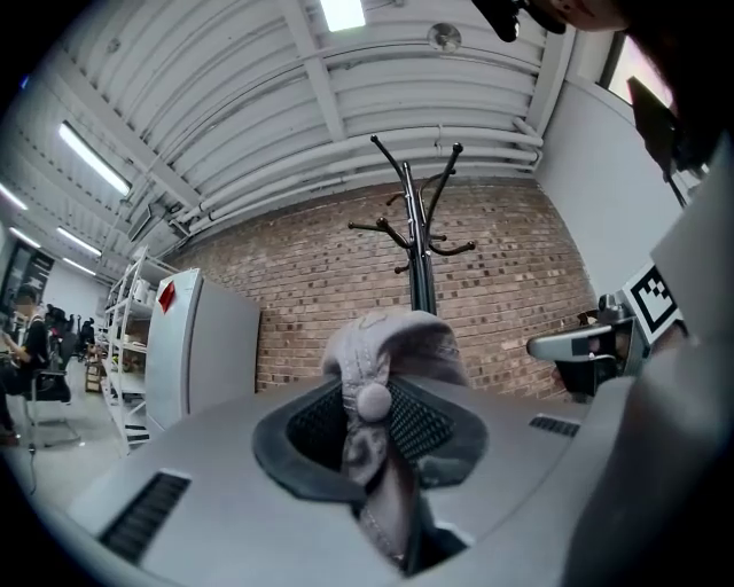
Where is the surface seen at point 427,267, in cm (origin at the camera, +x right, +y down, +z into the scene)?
(12.7, -5.1, 35.5)

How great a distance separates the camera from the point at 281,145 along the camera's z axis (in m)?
1.242

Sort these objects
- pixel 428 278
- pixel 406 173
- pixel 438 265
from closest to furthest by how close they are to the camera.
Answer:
pixel 428 278
pixel 406 173
pixel 438 265

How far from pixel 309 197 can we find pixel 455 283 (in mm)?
1544

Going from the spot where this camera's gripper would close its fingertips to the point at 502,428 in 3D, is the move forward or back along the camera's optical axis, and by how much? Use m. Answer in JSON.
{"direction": "back", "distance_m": 0.071}

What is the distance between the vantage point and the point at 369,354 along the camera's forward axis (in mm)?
89

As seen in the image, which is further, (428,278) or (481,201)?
(481,201)

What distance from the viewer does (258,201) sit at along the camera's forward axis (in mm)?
1430

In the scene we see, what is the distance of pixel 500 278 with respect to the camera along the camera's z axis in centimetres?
99.1

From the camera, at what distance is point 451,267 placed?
1077 millimetres

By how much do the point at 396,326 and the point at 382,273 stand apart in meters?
1.067

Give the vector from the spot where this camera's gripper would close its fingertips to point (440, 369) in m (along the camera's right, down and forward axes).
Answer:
(0.051, 0.009, 0.015)

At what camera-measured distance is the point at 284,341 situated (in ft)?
3.583

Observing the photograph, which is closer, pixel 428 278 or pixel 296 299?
pixel 428 278

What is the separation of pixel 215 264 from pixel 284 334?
130.6 cm

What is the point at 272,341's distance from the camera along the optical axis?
1107mm

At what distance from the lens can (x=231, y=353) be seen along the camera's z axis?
0.832 m

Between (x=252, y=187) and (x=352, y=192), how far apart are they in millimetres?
975

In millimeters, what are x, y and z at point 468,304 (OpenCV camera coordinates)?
(623, 79, 975)

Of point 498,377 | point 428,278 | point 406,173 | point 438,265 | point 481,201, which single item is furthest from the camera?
point 481,201

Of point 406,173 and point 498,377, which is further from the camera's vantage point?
point 498,377

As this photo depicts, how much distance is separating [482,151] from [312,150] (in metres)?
1.399

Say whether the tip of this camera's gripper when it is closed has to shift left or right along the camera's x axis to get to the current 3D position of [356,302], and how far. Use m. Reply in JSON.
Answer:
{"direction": "left", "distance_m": 0.081}

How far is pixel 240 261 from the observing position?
143.1 centimetres

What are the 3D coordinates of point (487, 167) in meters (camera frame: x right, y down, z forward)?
(1.151, -1.183, 1.240)

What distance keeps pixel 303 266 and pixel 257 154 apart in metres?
1.311

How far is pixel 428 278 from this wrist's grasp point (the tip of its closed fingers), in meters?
0.279
